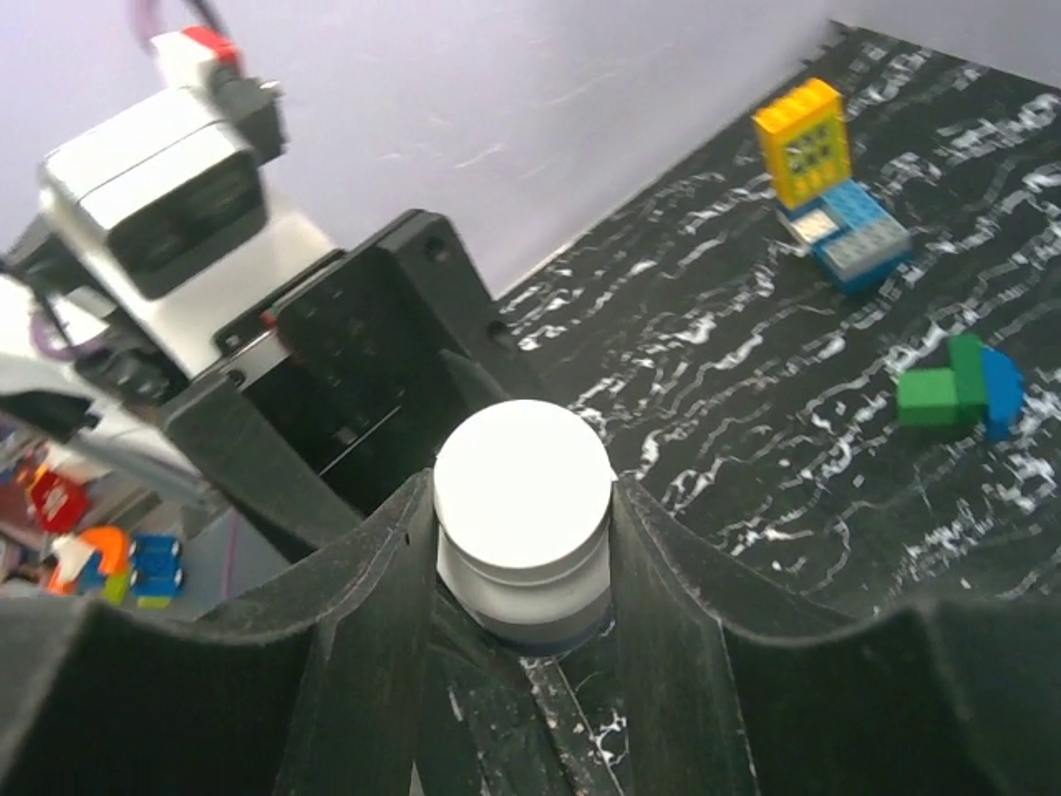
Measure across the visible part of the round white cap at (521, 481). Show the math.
Physical size ≈ 3.8 cm
Edge pixels: (512, 569), (531, 402)
Size in the image = √((531 - 512)² + (569 - 402)²) = 168 px
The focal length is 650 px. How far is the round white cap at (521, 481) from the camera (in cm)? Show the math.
Distance = focal length · physical size / size in the image = 650 · 3.8 / 168 = 14.7 cm
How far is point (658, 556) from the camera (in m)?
0.095
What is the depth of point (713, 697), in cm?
6.2
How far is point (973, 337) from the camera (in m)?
0.504
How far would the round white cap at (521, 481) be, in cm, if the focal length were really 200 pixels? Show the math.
Distance = focal length · physical size / size in the image = 200 · 3.8 / 168 = 4.5 cm
